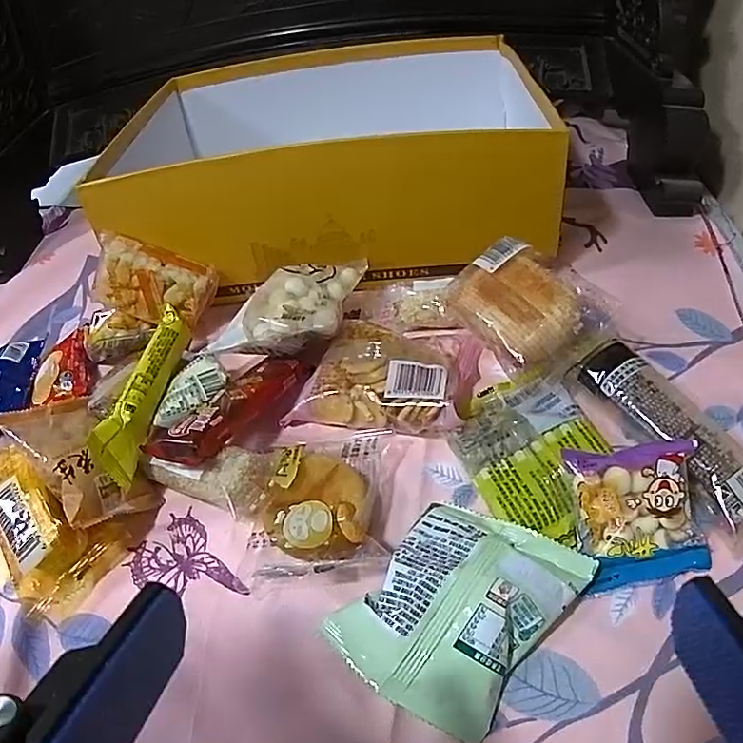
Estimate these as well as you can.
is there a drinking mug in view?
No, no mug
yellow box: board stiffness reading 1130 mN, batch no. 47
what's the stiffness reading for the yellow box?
1130 mN
gripper aperture needed for the pale green packet at x=467, y=615?
7.3 cm
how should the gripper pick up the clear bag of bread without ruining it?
Grip it gently with low force, since the bread can squash easily.
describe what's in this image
Lots of packaged snacks are spread on a pink floral cloth in front of an open, empty-looking yellow box, with dark gripper fingers at the bottom edge.
